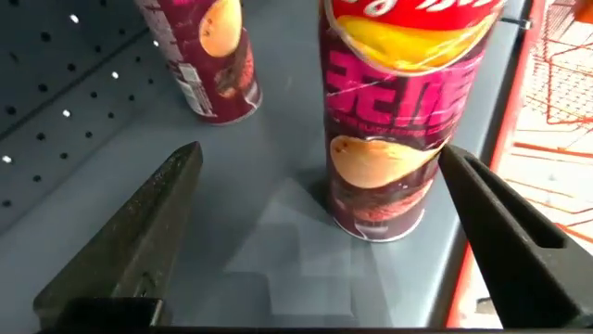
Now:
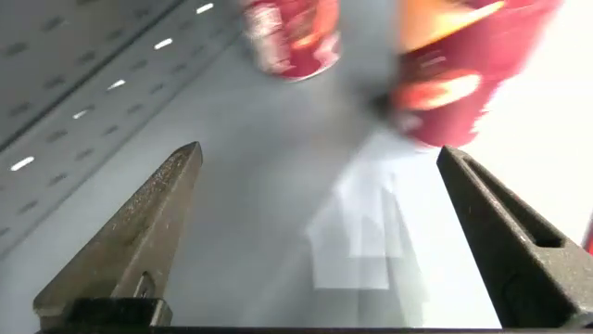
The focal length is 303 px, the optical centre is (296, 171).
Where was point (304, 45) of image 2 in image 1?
[227, 96]
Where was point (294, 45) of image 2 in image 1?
[218, 96]
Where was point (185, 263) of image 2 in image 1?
hidden
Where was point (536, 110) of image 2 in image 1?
hidden
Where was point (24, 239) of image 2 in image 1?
out of view
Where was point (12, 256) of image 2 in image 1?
out of view
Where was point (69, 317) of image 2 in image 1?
on the gripper
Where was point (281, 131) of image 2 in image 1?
[207, 172]
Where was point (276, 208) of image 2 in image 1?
[201, 243]
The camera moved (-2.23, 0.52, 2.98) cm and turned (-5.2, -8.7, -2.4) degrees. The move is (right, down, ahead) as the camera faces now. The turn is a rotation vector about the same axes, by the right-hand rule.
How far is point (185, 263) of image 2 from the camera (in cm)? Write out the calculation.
Match in image 1: hidden, so can't triangulate
Depth ≈ 18.8 cm
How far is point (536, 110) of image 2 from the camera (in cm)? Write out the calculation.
Match in image 1: hidden, so can't triangulate
Depth ≈ 20.2 cm
